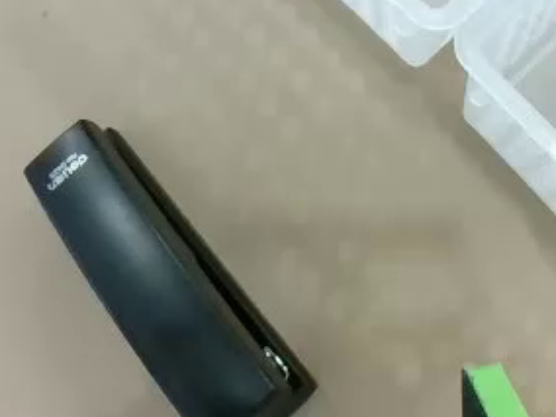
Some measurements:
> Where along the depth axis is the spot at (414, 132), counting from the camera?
That's 25.8cm.
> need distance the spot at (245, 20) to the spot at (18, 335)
It's about 14.6cm.
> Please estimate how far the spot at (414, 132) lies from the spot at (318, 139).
I'd say 3.6cm.
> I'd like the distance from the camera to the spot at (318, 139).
The depth is 26.0cm.
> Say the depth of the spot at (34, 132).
It's about 25.9cm away.
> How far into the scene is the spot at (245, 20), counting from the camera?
Looks like 26.5cm.
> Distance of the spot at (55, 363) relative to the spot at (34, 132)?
That's roughly 8.8cm.
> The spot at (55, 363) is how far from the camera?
24.6cm from the camera.
